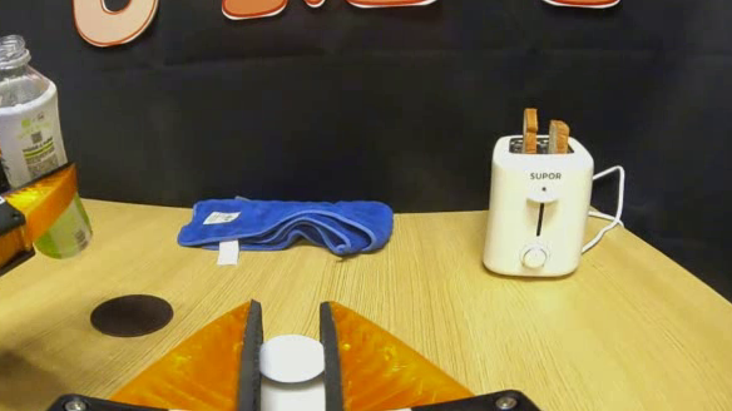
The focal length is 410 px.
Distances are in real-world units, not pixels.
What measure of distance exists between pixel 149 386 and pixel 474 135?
59.9 cm

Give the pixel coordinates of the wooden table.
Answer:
[646,371]

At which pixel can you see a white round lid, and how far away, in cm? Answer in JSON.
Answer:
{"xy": [292, 358], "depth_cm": 12.2}

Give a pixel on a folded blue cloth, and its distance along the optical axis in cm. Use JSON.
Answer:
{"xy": [286, 224], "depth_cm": 59.4}

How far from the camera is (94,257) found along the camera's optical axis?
512mm

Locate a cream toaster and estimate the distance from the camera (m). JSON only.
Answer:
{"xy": [539, 206], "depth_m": 0.414}

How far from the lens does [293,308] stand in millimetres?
432

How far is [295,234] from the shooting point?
1.951ft

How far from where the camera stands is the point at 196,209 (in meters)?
0.703

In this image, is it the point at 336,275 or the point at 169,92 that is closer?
the point at 336,275

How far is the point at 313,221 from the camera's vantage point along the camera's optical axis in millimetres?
568

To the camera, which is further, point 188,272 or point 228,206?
point 228,206

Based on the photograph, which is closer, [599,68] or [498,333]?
[498,333]

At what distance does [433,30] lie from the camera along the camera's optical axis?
54.7cm

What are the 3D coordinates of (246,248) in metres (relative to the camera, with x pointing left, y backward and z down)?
(0.177, -0.584, 0.078)

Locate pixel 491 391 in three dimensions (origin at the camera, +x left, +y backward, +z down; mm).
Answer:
(-109, -282, 175)

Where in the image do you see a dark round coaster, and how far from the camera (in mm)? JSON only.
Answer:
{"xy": [132, 315], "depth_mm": 384}

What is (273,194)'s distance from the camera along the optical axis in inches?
28.05

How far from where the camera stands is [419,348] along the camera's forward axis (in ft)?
1.159

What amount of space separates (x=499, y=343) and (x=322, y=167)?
0.449m

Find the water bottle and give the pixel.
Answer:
(28, 139)

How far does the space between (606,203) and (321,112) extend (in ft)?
1.713

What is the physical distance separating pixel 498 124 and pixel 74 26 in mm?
899
